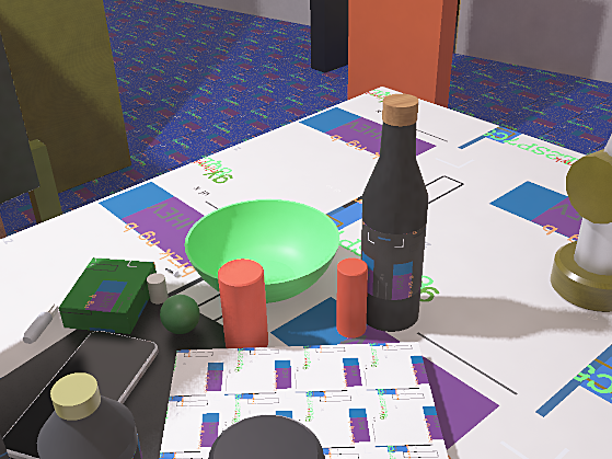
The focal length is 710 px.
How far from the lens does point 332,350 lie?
66.0 centimetres

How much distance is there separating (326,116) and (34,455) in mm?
736

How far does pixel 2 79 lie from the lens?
2.122 ft

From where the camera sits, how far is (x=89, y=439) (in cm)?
45.0

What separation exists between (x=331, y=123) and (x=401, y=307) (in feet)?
1.656

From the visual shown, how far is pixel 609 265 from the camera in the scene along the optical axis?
0.714 m

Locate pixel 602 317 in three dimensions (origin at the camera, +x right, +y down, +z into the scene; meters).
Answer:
(0.294, 0.087, 0.720)

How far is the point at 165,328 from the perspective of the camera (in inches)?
27.30

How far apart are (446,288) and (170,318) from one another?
29.4 centimetres

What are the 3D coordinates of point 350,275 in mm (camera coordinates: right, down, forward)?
(41, 43, 658)

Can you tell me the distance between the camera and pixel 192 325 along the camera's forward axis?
69.1cm

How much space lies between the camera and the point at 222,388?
2.034ft

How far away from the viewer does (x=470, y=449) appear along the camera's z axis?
58.3 centimetres

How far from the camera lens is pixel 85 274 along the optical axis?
747mm

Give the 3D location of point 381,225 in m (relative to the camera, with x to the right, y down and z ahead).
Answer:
(0.068, -0.004, 0.643)

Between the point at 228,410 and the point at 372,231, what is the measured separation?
0.206 metres

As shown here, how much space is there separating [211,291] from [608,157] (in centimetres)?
41.3
